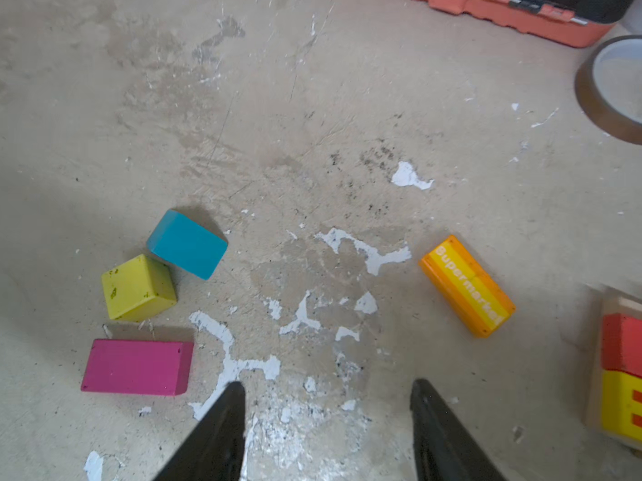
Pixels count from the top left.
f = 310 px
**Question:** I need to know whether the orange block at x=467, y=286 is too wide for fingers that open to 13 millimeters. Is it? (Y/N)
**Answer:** Y.

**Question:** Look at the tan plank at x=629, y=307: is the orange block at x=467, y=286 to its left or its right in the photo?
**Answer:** left

